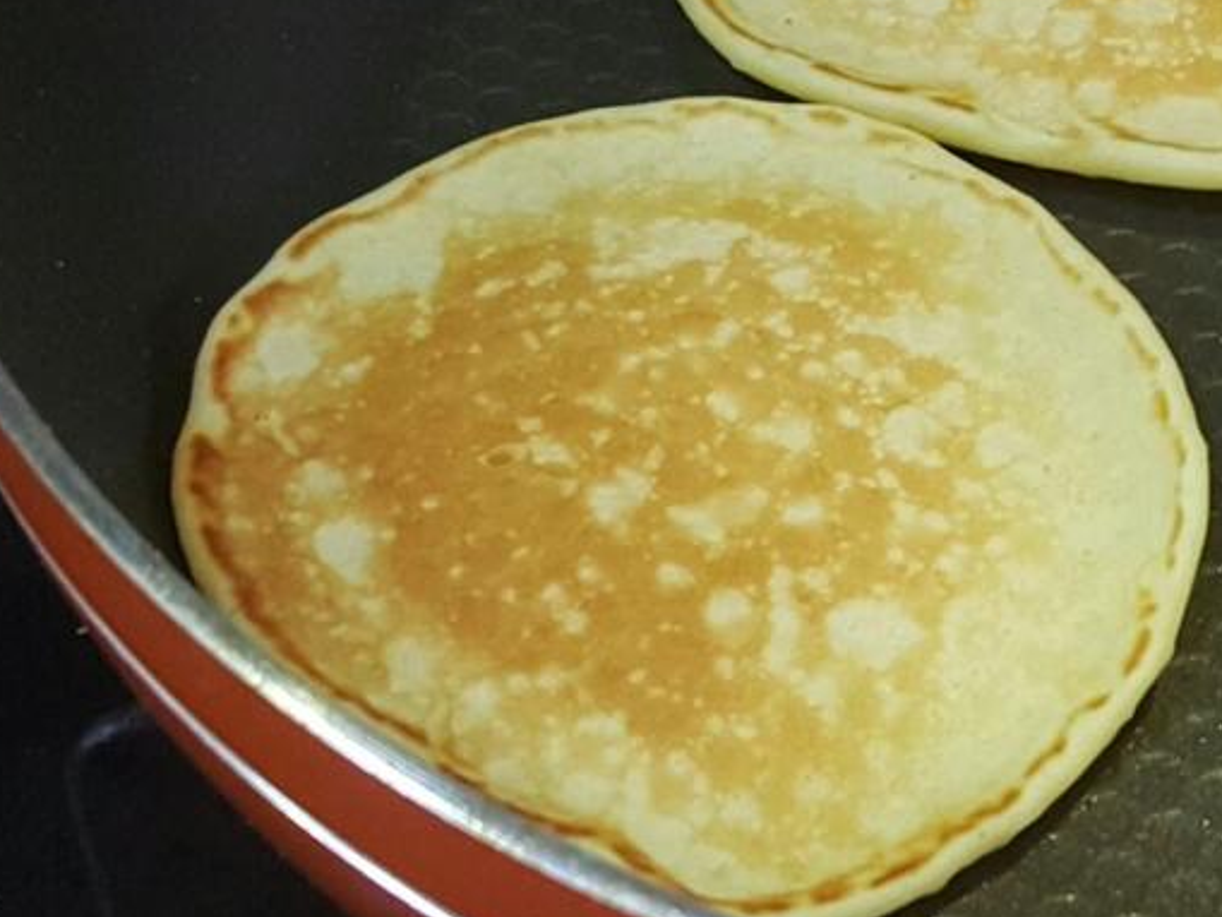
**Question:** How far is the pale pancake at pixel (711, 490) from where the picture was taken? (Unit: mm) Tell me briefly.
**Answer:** It's about 419 millimetres away.

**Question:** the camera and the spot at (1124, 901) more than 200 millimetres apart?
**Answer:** yep

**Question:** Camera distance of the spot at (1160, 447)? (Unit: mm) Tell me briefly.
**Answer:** The spot at (1160, 447) sits about 431 millimetres away.

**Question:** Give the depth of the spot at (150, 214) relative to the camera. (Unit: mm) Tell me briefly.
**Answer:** It's about 438 millimetres away.

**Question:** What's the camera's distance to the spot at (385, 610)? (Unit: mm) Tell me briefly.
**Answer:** It's 406 millimetres away.

